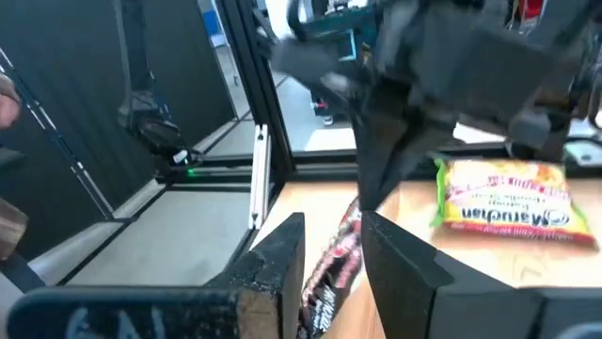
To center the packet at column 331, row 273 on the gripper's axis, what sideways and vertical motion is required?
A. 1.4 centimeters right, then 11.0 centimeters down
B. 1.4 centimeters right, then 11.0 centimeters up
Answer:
A
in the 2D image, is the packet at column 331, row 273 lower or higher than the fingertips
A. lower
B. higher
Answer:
A
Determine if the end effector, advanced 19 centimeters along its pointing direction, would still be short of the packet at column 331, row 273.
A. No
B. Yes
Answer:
A
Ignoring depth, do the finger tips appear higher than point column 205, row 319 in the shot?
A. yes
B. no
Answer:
A
